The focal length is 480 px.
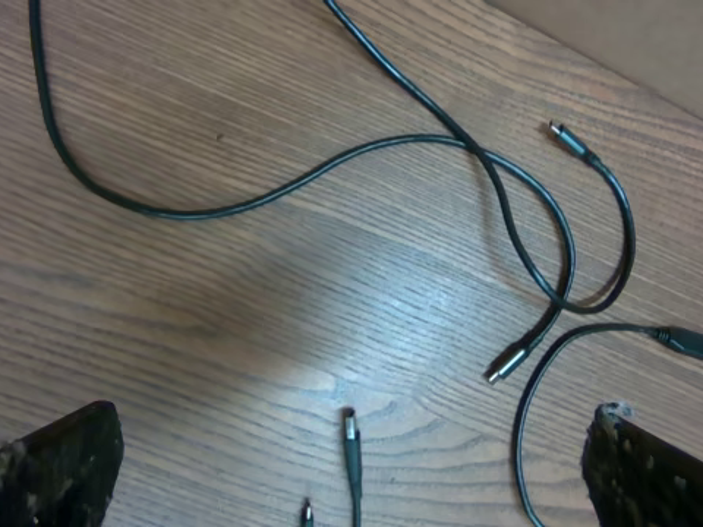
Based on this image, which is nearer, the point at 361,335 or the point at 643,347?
the point at 361,335

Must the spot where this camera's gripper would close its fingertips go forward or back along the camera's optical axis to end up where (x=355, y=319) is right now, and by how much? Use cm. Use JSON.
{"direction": "forward", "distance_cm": 18.7}

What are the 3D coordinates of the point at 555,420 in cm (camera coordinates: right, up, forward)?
(13.0, -10.1, 30.0)

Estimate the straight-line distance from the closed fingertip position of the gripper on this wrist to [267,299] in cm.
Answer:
18.7

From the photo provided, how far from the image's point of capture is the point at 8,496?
66mm

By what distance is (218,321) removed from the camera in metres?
0.271

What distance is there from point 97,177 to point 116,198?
1.7 centimetres

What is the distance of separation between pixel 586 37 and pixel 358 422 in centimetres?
28.1

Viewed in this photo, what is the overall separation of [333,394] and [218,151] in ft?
0.510

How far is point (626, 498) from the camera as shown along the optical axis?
0.082 metres

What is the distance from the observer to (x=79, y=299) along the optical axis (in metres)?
0.261

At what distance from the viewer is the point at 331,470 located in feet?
0.912

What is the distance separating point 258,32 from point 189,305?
0.536 feet

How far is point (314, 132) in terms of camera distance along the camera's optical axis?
11.11 inches

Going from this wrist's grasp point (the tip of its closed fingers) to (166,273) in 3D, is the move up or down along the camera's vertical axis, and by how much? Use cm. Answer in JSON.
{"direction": "up", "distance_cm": 2.9}

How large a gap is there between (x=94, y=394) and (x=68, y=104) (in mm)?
160

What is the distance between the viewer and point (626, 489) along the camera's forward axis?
0.081 m

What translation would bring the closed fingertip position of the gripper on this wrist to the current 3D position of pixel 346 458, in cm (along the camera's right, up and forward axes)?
(-0.3, -8.0, 18.2)

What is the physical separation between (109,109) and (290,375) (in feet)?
0.594

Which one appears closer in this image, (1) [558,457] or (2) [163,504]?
(2) [163,504]

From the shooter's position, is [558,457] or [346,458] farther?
[558,457]

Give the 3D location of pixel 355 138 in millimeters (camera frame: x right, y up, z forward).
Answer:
(2, 75, 286)

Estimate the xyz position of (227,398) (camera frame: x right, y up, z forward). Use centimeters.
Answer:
(-7.0, -7.7, 27.1)

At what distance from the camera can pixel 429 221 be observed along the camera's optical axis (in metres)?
0.291

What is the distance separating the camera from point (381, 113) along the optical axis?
0.948ft
